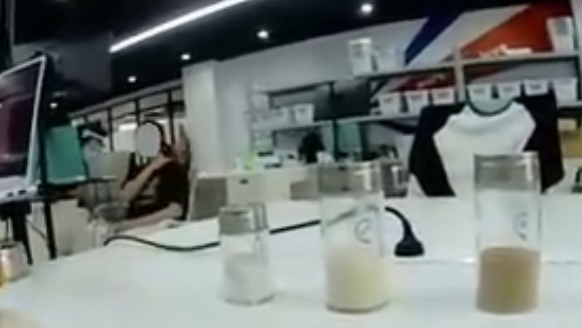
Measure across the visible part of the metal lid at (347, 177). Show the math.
Real size ≈ 4.9 cm
Edge pixels: (318, 177), (379, 177)
Size in pixels = 379 - 318 = 61 px
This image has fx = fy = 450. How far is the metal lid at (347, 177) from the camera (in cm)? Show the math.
Depth = focal length × real size / size in pixels = 450 × 4.9 / 61 = 36.1 cm
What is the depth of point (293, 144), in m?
5.622
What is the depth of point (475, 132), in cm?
113.0
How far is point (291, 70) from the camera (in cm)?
564.3
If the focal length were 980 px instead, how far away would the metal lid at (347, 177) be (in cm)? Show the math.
Depth = focal length × real size / size in pixels = 980 × 4.9 / 61 = 78.7 cm
